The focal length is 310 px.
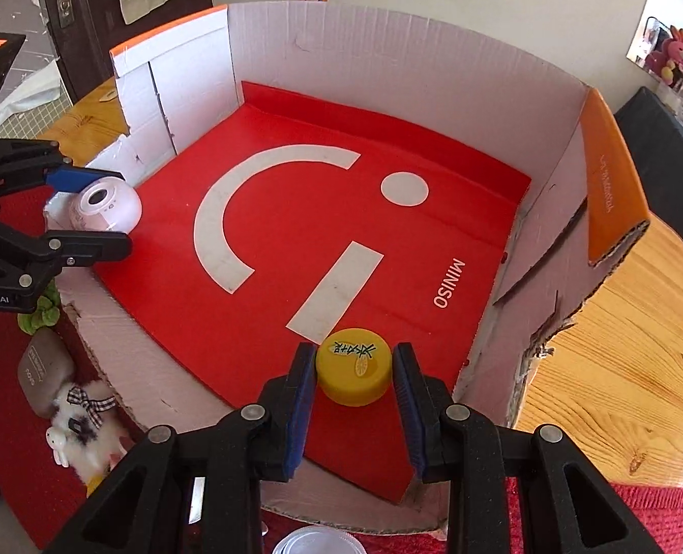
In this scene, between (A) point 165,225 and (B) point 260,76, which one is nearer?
(A) point 165,225

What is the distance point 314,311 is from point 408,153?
0.137 m

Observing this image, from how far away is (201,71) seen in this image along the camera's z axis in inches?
7.91

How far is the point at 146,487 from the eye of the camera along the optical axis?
0.153 ft

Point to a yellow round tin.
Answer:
(353,370)

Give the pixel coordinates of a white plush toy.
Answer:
(80, 428)

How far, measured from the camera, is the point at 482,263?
0.564 feet

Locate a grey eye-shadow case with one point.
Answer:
(45,372)

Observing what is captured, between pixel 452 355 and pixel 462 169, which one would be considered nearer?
pixel 452 355

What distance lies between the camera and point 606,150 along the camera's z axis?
0.244 feet

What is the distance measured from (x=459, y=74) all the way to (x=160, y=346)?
0.758 feet

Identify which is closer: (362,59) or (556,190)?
(556,190)

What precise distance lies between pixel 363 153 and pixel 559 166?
0.139 m

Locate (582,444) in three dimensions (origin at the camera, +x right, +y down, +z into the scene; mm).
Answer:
(136, 97, 120)

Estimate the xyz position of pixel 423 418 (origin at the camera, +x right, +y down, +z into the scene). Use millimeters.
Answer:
(22, 38, 75)

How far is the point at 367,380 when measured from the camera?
0.108 m

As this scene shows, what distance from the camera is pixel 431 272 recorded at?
6.66 inches

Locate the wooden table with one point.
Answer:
(624, 355)

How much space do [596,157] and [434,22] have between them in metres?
0.126

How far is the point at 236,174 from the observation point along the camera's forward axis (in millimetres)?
211

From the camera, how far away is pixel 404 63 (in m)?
0.168
